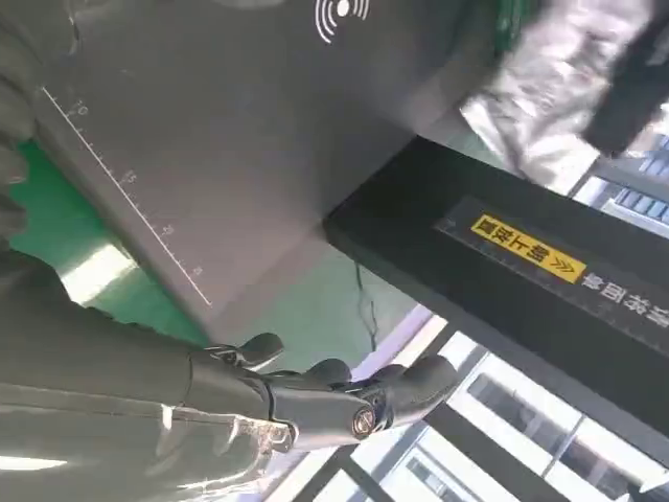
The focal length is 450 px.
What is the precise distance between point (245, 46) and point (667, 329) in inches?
12.77

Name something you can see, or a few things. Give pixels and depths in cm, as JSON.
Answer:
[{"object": "black scanner post", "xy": [561, 272], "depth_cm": 33.5}]

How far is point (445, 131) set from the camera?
1.646 feet

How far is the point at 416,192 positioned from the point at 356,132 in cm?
7.8

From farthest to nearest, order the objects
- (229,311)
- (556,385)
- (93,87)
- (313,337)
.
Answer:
1. (313,337)
2. (229,311)
3. (556,385)
4. (93,87)

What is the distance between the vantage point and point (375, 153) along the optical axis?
0.43 m

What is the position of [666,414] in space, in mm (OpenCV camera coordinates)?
(197, 97, 264)

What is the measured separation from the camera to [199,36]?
24.9 cm

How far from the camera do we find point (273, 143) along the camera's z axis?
33.1 centimetres

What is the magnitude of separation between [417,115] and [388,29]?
111 mm

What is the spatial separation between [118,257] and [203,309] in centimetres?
8.8

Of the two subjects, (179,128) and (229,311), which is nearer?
(179,128)

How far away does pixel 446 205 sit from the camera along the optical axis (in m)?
0.40

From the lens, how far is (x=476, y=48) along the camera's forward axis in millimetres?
452

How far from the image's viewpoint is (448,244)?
374 millimetres

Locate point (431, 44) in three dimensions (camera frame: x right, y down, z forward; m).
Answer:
(0.085, -0.181, 0.396)

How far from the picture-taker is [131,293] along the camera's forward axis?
1.085 ft

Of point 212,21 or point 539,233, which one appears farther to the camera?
point 539,233
